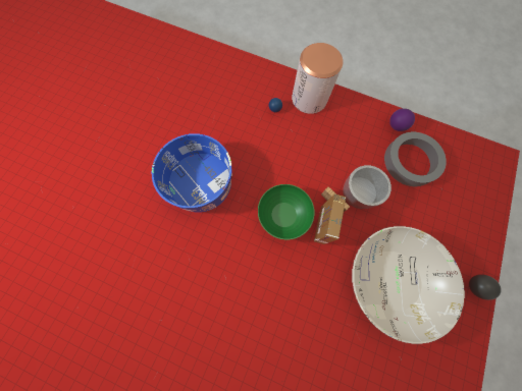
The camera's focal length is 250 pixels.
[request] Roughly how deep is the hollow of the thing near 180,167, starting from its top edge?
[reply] About 6.0 centimeters
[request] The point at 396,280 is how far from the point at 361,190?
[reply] About 16.6 centimeters
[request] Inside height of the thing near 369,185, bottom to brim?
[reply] About 4.1 centimeters
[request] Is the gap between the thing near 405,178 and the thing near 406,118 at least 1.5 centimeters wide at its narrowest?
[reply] No
